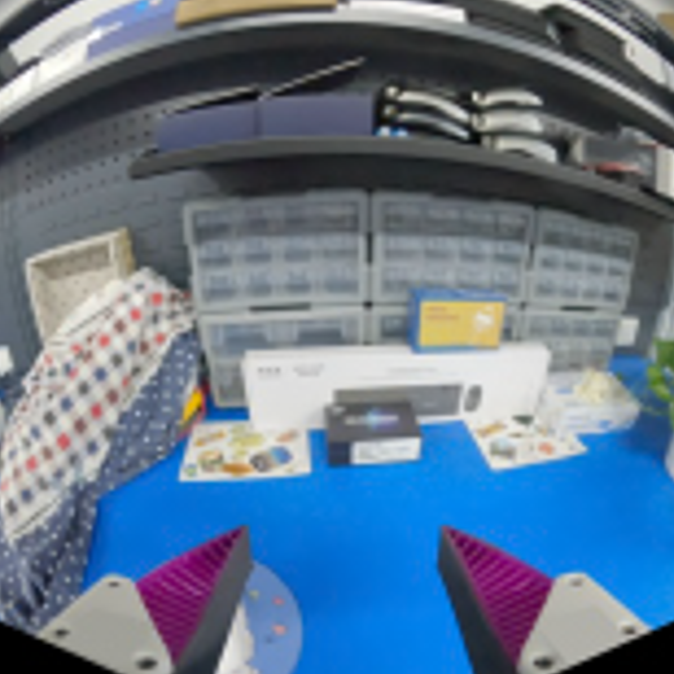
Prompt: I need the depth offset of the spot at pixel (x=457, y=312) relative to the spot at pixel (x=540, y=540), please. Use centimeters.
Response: approximately 16.2 centimeters

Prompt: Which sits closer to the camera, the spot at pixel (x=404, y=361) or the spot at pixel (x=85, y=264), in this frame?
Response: the spot at pixel (x=404, y=361)

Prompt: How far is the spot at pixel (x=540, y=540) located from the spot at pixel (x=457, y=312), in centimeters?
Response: approximately 35.8 centimeters

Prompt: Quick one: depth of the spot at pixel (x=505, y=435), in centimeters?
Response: approximately 61.3 centimeters

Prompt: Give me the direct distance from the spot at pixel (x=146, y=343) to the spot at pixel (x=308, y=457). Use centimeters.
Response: approximately 34.5 centimeters

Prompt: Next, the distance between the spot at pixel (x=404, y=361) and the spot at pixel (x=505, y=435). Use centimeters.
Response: approximately 23.1 centimeters

